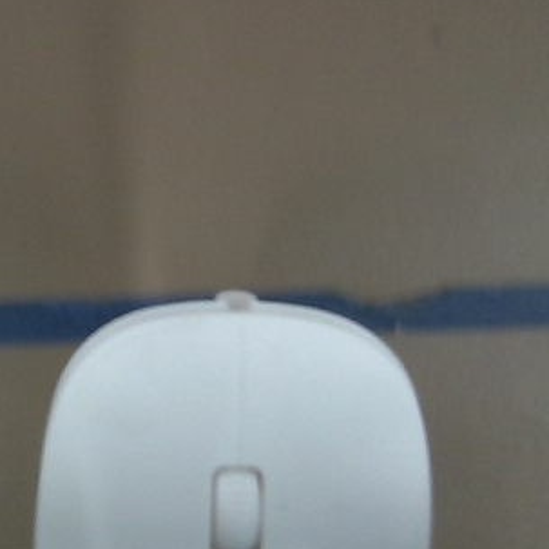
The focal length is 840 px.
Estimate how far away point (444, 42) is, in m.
0.165
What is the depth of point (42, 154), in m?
0.166
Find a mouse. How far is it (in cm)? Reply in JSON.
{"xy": [234, 513], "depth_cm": 12.7}
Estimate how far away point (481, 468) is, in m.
0.191
